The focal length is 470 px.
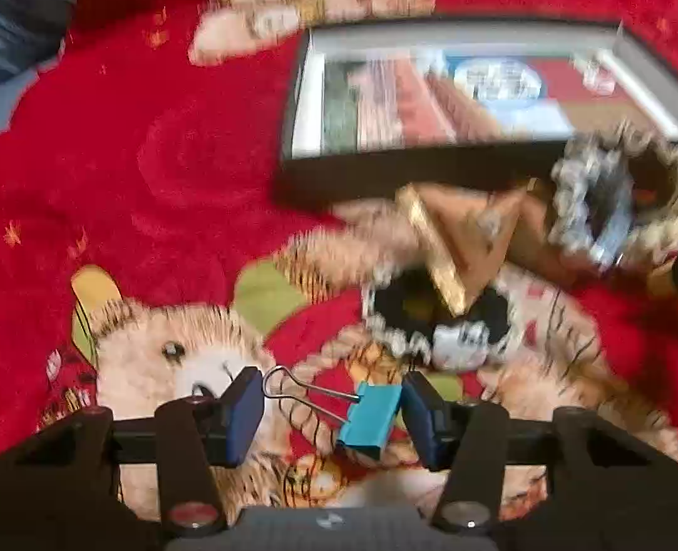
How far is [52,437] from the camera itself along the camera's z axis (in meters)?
0.08

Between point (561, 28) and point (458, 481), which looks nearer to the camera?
point (458, 481)

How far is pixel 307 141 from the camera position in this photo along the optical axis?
12.21 inches

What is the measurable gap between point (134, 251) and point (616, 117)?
1.180ft

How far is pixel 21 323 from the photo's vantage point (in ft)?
0.77

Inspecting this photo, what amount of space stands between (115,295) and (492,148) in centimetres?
22.9

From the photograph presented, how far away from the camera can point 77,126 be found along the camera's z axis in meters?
0.37

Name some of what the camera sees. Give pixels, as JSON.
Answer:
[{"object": "blue binder clip", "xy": [367, 419]}]

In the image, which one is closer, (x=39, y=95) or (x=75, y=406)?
(x=75, y=406)

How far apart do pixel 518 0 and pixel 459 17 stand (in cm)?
18.8

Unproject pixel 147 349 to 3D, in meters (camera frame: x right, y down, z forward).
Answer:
(-0.098, 0.038, 0.224)

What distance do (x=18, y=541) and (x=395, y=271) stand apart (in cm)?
20.4

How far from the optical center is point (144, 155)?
12.95 inches

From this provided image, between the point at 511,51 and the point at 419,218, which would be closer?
the point at 419,218

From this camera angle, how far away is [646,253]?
19.4 centimetres

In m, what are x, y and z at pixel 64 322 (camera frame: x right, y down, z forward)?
(-0.159, 0.028, 0.237)

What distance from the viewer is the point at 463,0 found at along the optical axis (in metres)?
0.49

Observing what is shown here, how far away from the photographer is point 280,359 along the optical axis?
0.714 feet
